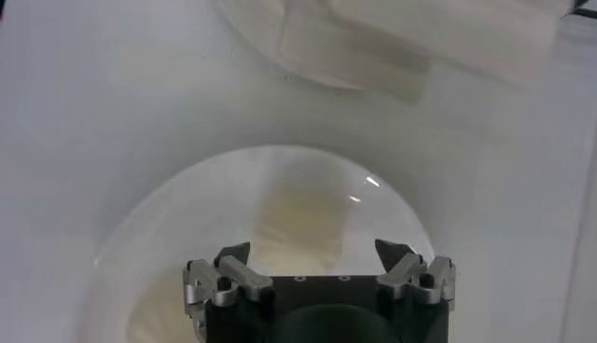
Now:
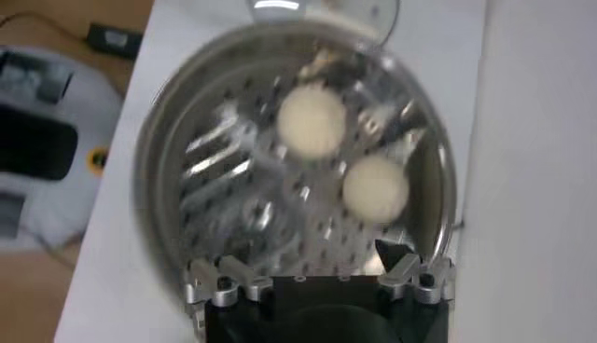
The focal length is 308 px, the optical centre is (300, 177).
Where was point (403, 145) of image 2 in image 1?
out of view
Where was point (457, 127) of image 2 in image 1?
out of view
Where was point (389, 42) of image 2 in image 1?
out of view
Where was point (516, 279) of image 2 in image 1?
out of view
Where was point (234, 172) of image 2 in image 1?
out of view
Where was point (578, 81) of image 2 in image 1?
out of view
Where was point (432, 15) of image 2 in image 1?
out of view
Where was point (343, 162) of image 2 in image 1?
out of view
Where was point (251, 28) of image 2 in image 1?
out of view
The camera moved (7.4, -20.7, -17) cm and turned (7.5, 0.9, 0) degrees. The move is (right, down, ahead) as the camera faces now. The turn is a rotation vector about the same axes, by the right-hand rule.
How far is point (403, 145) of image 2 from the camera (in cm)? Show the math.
In image 1: out of view, so can't triangulate
Estimated depth ≈ 34.7 cm
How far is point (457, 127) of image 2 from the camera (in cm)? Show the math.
In image 1: out of view, so can't triangulate
Estimated depth ≈ 57.2 cm
